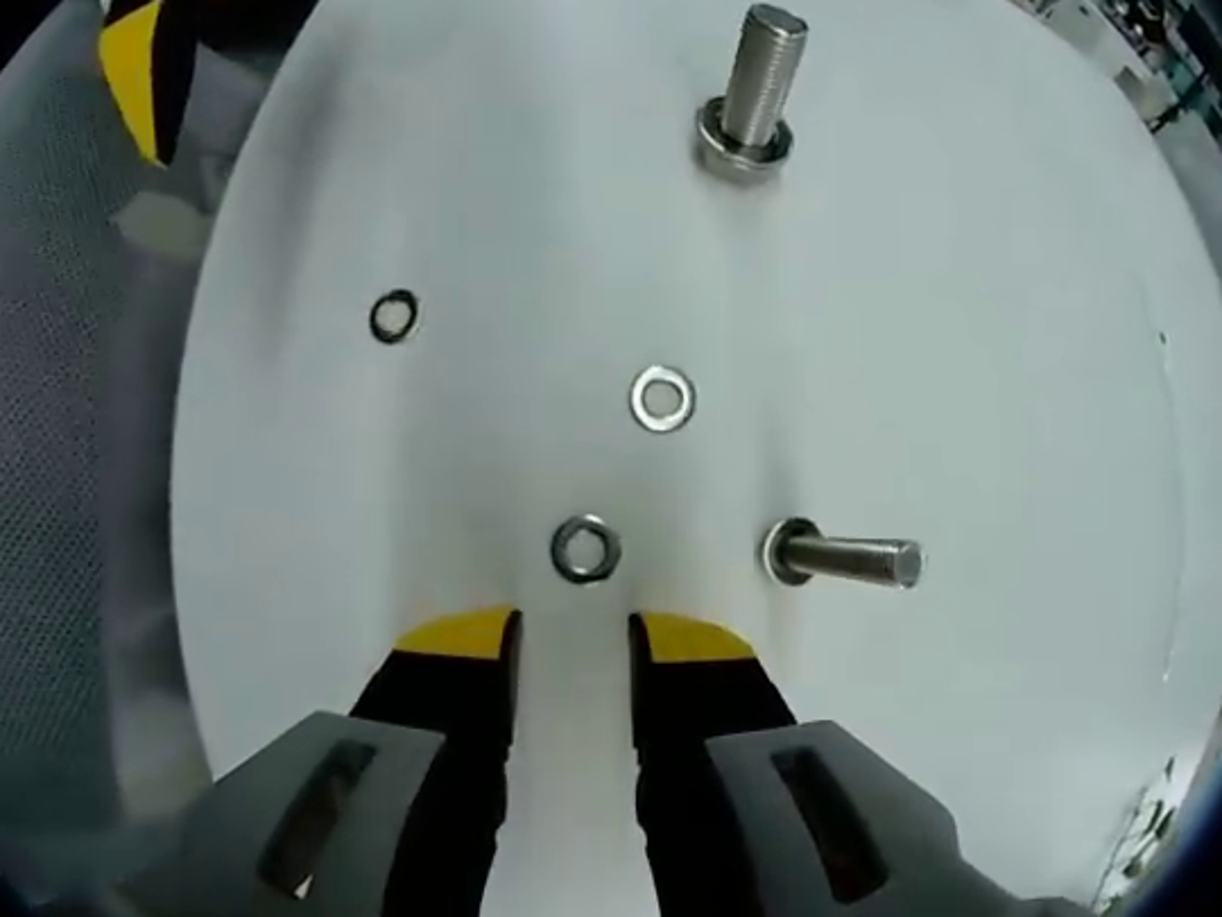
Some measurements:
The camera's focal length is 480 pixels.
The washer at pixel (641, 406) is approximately 1.9 cm in width.
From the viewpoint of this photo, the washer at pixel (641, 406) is 13.8 cm away.
